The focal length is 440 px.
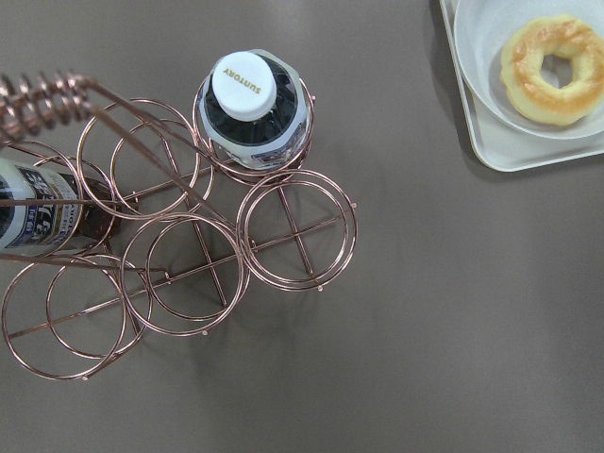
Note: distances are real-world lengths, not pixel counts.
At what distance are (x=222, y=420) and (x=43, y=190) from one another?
10.45 inches

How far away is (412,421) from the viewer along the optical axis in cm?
42.2

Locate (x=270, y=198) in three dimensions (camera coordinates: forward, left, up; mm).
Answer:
(427, 31, 30)

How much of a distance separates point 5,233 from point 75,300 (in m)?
0.187

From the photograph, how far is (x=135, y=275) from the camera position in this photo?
42.1cm

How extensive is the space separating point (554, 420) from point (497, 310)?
12.0 cm

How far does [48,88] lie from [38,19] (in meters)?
0.411

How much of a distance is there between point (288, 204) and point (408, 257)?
12.8 cm

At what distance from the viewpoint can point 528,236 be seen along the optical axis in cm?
43.2

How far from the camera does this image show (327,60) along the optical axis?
0.432 metres

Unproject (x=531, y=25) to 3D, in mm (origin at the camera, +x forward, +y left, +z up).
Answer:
(409, -215, 190)

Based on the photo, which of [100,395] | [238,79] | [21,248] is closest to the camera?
[238,79]

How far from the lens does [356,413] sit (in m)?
0.421

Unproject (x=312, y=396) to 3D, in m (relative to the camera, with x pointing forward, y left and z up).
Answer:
(0.420, -0.010, -0.161)

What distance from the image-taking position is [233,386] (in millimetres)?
419

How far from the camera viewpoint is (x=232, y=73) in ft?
0.695

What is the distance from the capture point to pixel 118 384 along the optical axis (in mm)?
415

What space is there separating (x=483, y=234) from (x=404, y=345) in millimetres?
134

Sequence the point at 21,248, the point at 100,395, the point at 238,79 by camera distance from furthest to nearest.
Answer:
1. the point at 100,395
2. the point at 21,248
3. the point at 238,79

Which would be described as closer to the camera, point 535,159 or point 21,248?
point 21,248

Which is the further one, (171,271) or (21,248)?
(171,271)

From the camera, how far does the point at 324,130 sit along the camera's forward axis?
42.9cm
